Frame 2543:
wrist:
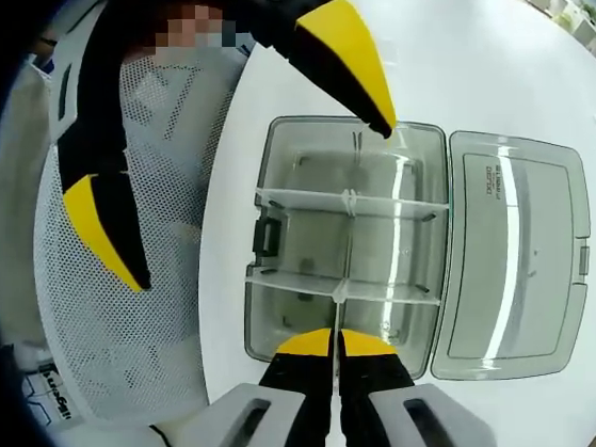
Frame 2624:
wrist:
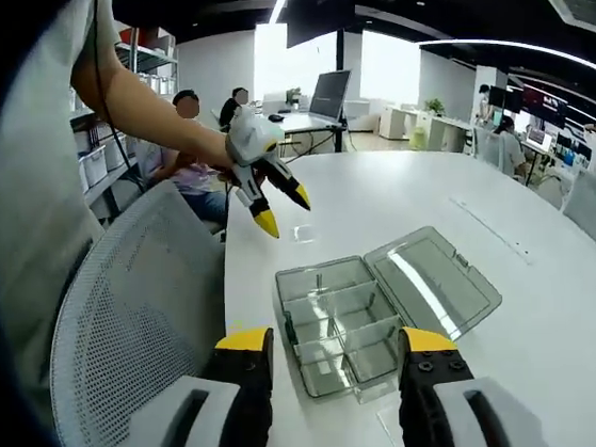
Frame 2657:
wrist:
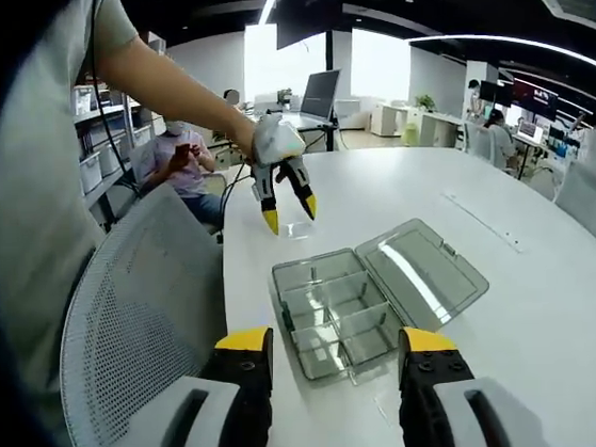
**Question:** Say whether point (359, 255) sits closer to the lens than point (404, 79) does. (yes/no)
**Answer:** yes

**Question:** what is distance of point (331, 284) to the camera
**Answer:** 0.263 m or so.

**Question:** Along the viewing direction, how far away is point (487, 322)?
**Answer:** 0.211 m from the camera.

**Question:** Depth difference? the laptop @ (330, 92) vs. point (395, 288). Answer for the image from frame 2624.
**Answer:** Roughly 0.619 m.

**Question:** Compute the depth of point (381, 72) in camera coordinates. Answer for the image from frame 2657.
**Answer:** It's roughly 3.592 m from the lens.

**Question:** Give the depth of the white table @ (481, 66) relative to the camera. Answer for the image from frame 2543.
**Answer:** 0.147 m.

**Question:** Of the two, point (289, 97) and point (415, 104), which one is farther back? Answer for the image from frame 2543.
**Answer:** point (289, 97)

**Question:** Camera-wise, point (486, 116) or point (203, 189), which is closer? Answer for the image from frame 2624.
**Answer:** Point (203, 189) is nearer.

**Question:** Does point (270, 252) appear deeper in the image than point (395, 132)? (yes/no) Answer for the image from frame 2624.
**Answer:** no

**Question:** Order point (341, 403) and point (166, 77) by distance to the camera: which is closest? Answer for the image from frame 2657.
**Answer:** Point (341, 403) is nearer the lens.

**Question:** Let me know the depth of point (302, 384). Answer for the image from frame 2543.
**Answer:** 0.060 m.

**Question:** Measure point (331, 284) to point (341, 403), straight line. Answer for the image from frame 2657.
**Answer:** Somewhere around 0.144 m.

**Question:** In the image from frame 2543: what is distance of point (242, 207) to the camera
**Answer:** Around 0.195 m.

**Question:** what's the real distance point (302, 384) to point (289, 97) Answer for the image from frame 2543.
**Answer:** Close to 0.226 m.

